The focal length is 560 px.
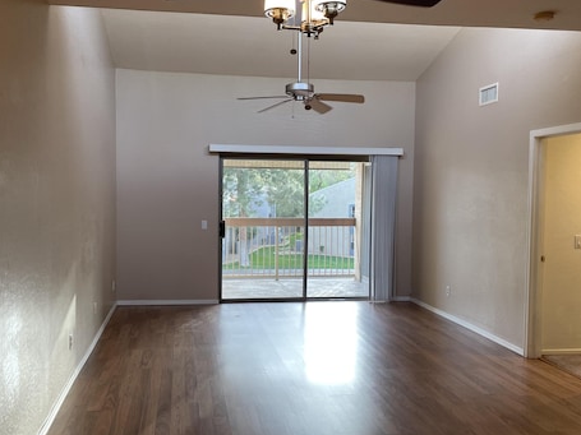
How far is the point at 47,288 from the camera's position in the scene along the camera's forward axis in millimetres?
3366

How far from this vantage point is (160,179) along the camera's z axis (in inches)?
280

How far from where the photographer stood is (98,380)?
166 inches

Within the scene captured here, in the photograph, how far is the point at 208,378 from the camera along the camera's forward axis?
170 inches

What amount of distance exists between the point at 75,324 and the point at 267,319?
257 cm

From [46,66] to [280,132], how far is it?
4221 mm

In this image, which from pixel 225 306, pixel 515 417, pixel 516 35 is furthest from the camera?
pixel 225 306

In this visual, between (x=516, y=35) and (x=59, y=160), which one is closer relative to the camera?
(x=59, y=160)

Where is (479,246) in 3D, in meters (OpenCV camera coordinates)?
(1.99, 0.31, 5.96)

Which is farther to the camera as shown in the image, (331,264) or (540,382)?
(331,264)

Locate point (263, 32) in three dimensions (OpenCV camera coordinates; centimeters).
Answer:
(-31, -210, 637)

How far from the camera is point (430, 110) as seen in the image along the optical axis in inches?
284

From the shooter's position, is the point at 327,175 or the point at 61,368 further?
the point at 327,175

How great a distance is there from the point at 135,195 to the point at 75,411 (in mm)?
3835

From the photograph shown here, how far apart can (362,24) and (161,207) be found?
328 centimetres

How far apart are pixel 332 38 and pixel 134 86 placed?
2525 millimetres

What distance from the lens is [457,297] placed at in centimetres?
644

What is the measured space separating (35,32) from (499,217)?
14.4 ft

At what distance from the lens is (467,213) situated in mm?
6236

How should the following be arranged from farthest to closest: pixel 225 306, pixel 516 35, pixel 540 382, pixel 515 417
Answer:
pixel 225 306 > pixel 516 35 > pixel 540 382 > pixel 515 417

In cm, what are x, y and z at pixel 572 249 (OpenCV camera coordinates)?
(258, 29, 519)

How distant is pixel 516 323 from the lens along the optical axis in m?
5.26

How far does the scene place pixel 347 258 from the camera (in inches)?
310
